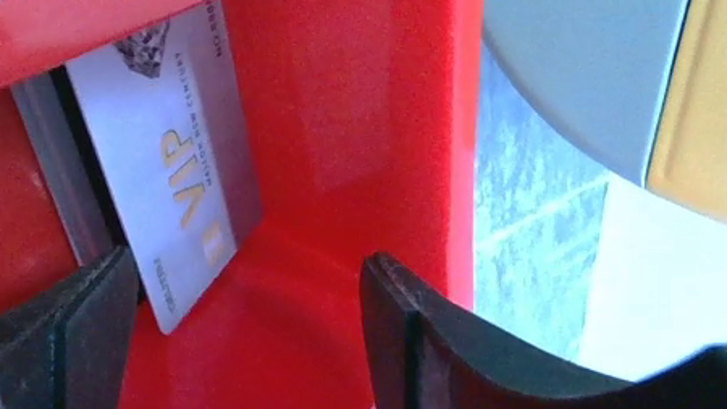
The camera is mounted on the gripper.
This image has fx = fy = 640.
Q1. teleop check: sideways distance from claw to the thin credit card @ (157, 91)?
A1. Left by 25 mm.

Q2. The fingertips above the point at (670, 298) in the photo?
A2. Yes.

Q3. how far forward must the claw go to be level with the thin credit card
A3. 35 mm.

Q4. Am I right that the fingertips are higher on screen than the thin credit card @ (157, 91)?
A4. No.

